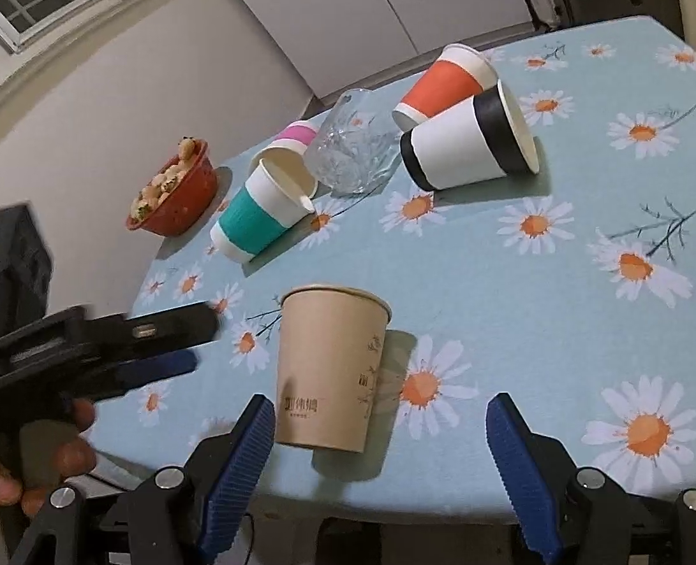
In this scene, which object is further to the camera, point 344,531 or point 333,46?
point 333,46

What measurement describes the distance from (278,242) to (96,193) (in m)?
0.649

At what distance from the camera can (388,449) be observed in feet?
0.691

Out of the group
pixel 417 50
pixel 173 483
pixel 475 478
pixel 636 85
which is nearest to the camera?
pixel 173 483

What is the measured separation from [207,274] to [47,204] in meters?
0.535

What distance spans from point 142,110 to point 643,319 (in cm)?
114.1

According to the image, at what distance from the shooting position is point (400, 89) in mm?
464

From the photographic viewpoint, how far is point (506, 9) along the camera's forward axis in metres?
1.165

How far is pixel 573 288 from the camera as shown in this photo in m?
0.201

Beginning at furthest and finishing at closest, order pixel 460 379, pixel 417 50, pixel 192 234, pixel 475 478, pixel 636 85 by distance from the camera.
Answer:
pixel 417 50, pixel 192 234, pixel 636 85, pixel 460 379, pixel 475 478

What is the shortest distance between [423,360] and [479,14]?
60.82 inches

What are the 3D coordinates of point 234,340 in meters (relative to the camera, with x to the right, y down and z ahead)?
(-0.105, 0.052, 0.348)

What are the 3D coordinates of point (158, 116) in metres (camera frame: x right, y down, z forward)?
(-0.538, -0.472, 0.942)

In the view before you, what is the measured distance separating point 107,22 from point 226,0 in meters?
0.641

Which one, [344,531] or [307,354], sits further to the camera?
[344,531]

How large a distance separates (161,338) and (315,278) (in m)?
0.192

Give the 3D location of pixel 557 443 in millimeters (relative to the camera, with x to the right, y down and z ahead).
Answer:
(52, 40, 81)

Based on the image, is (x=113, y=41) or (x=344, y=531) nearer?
(x=344, y=531)

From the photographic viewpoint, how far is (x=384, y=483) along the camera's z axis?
20.0 centimetres

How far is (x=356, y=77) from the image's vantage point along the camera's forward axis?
1.550 m

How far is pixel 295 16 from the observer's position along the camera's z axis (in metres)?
1.329

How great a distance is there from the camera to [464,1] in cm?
117.6

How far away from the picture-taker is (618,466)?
13.6 cm
